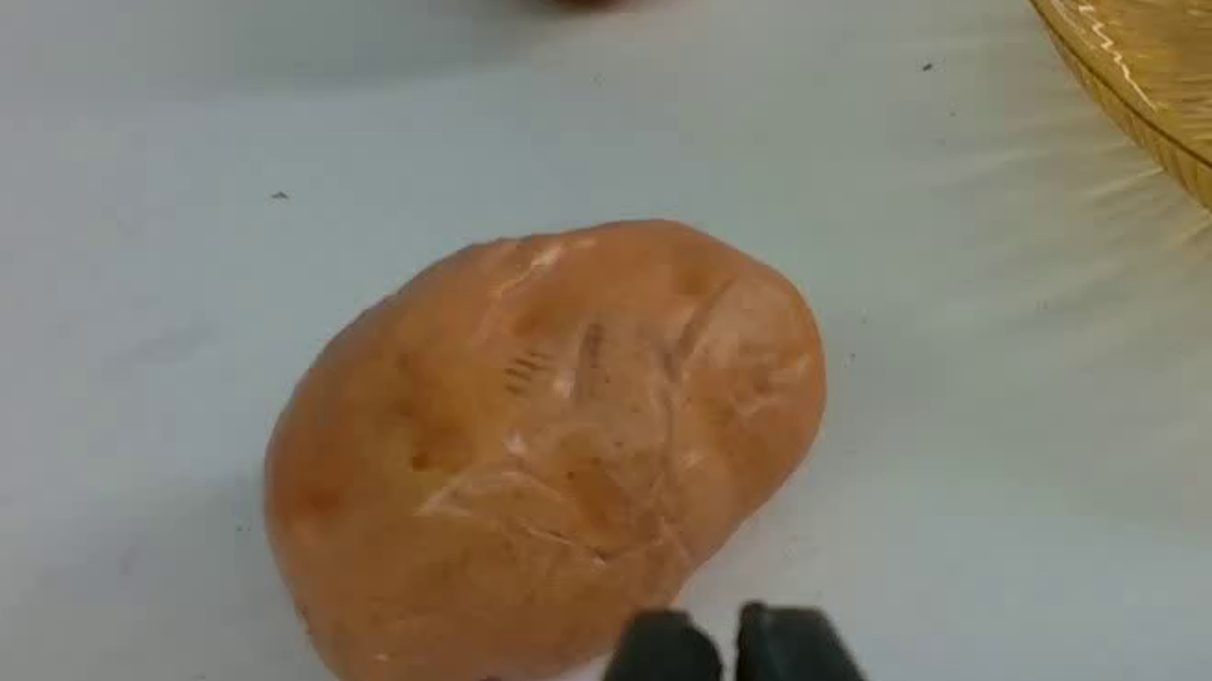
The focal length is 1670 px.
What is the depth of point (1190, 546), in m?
0.280
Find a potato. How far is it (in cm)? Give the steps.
Location: (552, 417)
Edges: (299, 613), (777, 272)
Span in the image = √((777 − 299)² + (613 − 272)²) = 587 px
Physical span ≈ 8.9 cm
Depth = focal length × physical span ÷ span in the image = 1670 × 8.9 ÷ 587 = 25.3 cm
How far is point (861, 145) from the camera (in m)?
0.370
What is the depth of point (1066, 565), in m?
0.278
